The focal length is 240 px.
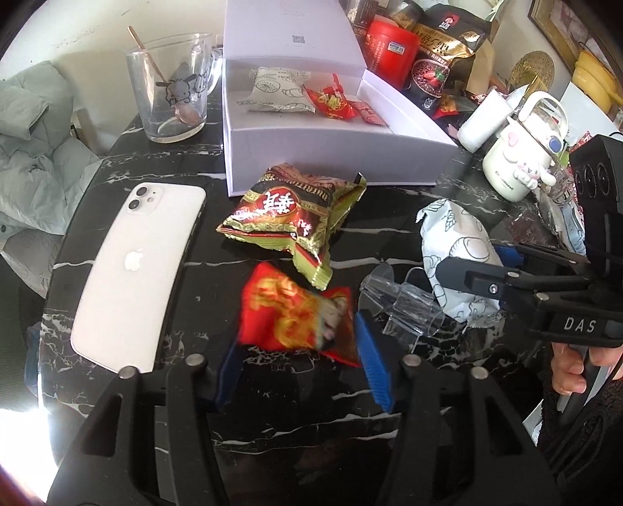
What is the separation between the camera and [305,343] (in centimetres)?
10.0

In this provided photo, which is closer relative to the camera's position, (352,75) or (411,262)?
(411,262)

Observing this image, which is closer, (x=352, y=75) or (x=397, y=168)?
(x=397, y=168)

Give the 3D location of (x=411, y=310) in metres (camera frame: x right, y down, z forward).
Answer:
(0.073, 0.041, 0.147)

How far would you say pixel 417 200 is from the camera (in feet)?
0.72

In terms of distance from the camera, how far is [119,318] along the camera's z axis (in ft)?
0.36

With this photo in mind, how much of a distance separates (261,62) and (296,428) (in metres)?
0.39

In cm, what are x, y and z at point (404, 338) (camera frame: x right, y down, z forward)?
(6.7, 5.9, 14.1)

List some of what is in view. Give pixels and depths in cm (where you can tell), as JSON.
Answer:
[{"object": "clear stand", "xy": [405, 307]}, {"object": "red packet", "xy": [297, 315], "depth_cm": 10.5}]

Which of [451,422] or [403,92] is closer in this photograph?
[451,422]

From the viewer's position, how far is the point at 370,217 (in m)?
0.19

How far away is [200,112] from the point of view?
0.20 meters

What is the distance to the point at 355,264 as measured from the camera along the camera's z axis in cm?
16.7

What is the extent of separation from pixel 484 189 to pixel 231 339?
1.235 ft

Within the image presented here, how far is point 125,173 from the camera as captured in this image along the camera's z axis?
17.6 centimetres

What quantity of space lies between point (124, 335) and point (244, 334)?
3.24 inches

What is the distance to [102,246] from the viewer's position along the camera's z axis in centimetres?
12.7

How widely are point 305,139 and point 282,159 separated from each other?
0.02m
